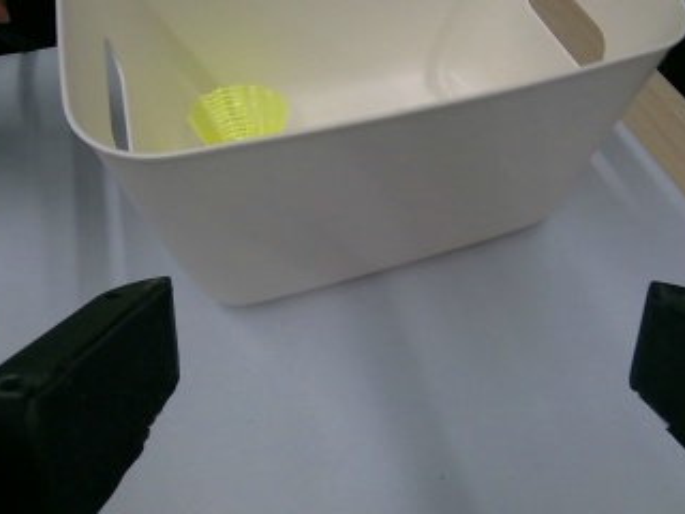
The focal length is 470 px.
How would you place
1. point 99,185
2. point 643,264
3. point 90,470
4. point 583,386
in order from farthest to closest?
point 99,185, point 643,264, point 583,386, point 90,470

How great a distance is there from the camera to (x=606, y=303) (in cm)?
29.0

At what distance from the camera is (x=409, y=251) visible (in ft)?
0.909

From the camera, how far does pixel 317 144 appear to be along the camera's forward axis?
16.6cm

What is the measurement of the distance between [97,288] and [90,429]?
0.853 feet

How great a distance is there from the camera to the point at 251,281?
25.4 centimetres

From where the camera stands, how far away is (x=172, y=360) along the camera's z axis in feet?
0.283

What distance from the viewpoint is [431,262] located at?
0.996ft

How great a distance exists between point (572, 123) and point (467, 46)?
17.7cm

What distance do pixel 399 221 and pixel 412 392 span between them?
0.098 meters

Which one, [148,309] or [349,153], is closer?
[148,309]

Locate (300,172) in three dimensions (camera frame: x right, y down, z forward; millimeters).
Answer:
(-16, -32, 179)

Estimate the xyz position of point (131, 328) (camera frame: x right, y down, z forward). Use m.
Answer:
(-0.033, 0.011, 0.074)

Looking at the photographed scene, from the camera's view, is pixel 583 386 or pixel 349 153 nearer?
pixel 349 153

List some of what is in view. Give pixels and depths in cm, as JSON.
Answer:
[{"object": "yellow shuttlecock", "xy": [236, 110], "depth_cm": 30.2}]

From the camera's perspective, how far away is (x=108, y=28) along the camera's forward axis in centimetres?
24.5

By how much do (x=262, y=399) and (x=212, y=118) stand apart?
0.177 metres

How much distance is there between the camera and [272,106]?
0.307 meters
